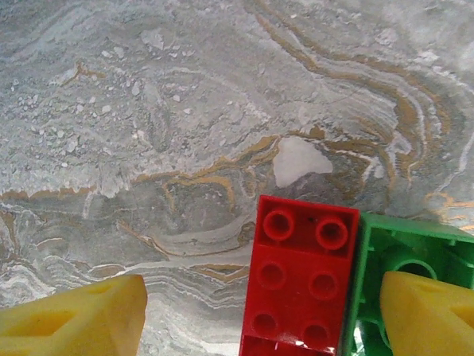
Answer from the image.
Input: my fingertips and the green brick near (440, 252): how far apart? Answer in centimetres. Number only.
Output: 6.0
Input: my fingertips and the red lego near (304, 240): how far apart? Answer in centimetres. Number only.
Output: 2.1
